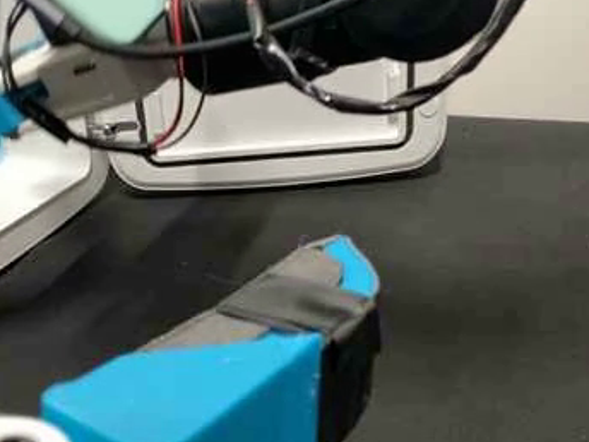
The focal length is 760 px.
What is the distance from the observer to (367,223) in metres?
0.549

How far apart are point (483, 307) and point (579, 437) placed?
0.105 metres

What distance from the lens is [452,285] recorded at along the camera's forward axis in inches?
18.52

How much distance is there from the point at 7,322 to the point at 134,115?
201 millimetres

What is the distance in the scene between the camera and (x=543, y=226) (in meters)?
0.536

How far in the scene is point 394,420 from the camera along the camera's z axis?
0.362 metres

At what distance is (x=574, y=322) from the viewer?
432 mm

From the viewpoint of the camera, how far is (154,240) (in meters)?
0.537

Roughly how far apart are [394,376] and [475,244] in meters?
0.155

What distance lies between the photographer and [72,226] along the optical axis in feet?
1.855

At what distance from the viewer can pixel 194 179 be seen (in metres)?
0.601

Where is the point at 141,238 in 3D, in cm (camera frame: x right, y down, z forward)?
(-11.0, 1.3, 54.1)

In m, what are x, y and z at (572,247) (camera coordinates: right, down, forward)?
(0.174, 0.016, 0.507)

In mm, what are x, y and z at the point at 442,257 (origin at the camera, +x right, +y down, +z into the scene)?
(94, 23, 502)

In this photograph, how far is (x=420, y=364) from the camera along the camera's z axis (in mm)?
400
